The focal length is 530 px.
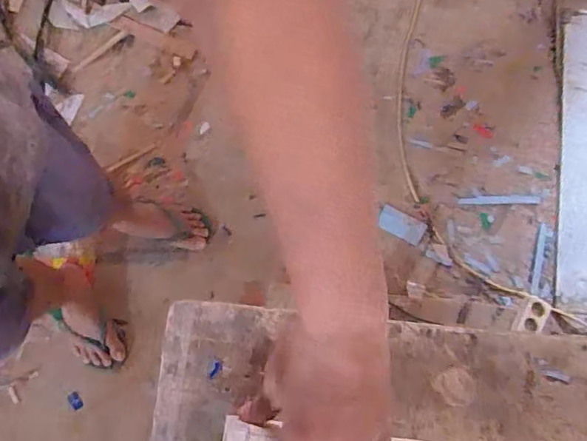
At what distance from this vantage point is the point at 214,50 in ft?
4.484

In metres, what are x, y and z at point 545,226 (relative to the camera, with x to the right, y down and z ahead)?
(0.624, 0.016, 1.305)

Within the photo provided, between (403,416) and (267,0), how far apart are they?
3.989 feet

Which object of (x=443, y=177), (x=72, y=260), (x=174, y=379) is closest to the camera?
(x=174, y=379)

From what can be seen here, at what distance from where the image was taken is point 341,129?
1386 mm

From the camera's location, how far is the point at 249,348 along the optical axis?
44.6 centimetres

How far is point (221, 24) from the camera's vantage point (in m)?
1.376

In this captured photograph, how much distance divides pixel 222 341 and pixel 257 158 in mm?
942

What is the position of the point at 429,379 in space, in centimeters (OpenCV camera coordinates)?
(11.7, 13.6, 45.2)

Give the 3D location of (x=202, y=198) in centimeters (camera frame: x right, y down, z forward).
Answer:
(-22.5, -5.4, 129.6)

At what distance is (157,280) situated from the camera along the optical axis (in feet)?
4.119

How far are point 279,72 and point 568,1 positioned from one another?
2.542 feet

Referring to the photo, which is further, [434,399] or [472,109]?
[472,109]

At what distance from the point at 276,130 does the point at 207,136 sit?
18.1 cm

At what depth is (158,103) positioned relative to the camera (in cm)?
133.6

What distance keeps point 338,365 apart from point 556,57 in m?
1.295

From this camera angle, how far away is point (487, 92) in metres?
1.353

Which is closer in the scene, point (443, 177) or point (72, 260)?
point (72, 260)

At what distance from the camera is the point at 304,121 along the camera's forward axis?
54.82 inches

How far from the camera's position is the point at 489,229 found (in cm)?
130.9

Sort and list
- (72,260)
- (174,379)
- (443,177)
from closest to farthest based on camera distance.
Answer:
(174,379) < (72,260) < (443,177)

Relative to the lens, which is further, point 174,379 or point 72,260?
point 72,260

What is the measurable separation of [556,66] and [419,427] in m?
1.202
